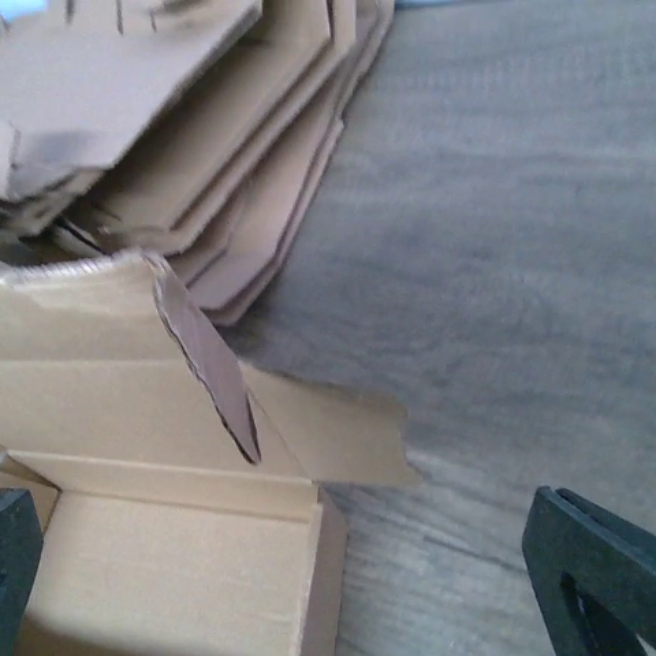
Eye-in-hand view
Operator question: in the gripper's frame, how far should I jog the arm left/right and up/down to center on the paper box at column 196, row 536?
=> left by 4.4 centimeters, down by 14.4 centimeters
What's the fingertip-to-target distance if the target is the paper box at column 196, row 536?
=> 20.0 centimeters
